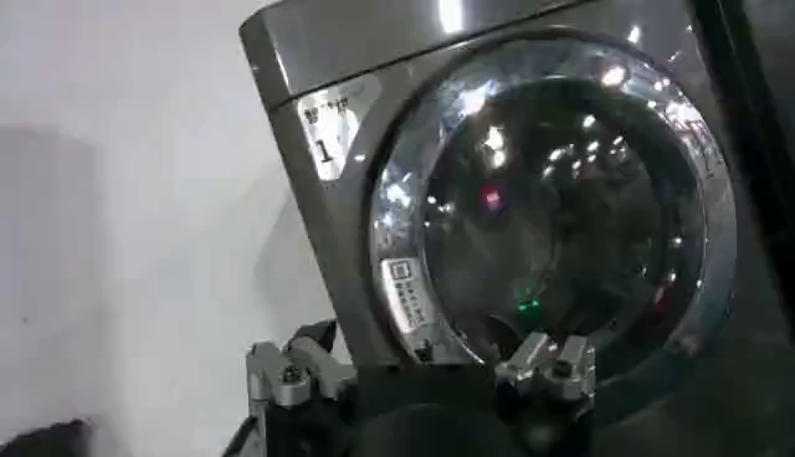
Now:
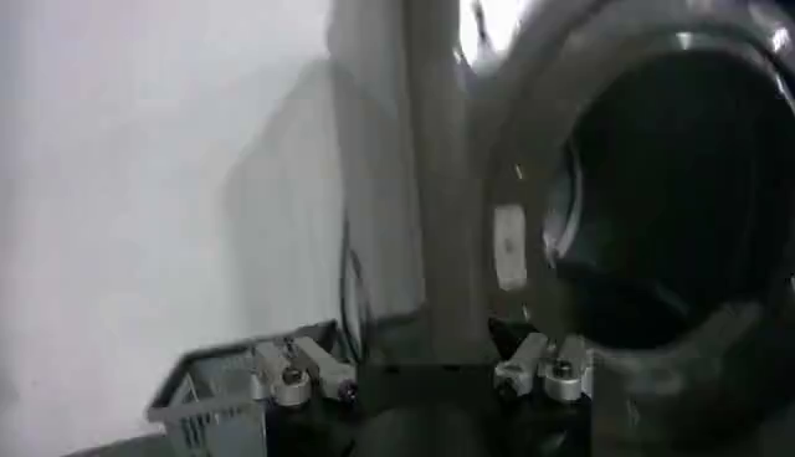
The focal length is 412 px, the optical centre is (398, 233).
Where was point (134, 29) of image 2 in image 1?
[172, 170]
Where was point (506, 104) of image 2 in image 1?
[362, 198]
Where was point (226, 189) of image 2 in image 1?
[256, 272]
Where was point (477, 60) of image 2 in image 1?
[332, 175]
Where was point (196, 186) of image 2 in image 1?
[234, 275]
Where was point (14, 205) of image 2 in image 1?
[113, 314]
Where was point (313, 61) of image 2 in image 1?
hidden
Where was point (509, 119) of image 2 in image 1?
[368, 206]
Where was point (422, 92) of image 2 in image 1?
[304, 203]
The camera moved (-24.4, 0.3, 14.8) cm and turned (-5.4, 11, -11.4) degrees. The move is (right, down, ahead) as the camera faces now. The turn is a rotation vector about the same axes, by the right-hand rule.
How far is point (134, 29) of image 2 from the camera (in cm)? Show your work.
In image 1: (172, 170)
Lens distortion: small
With the camera's turn undone = (172, 170) rotated by (5.4, -11, 11.4) degrees = (73, 58)
Disparity in x = 73 - 134 = -61 px
Pixels from centre = 73 - 398 = -325 px
Depth = (focal length * move right - pixels from centre * move ahead) / disparity = (412 * (-24.4) - (-325) * 14.8) / (-61) = (-10052.8 - (-4810)) / (-61) = -5242.8 / (-61) = 85.9 cm
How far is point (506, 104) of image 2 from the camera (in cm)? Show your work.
In image 1: (362, 198)
Lens distortion: small
With the camera's turn undone = (362, 198) rotated by (5.4, -11, 11.4) degrees = (291, 142)
Disparity in x = 291 - 506 = -215 px
Pixels from centre = 291 - 398 = -107 px
Depth = (focal length * move right - pixels from centre * move ahead) / disparity = (412 * (-24.4) - (-107) * 14.8) / (-215) = (-10052.8 - (-1583.6)) / (-215) = -8469.2 / (-215) = 39.4 cm
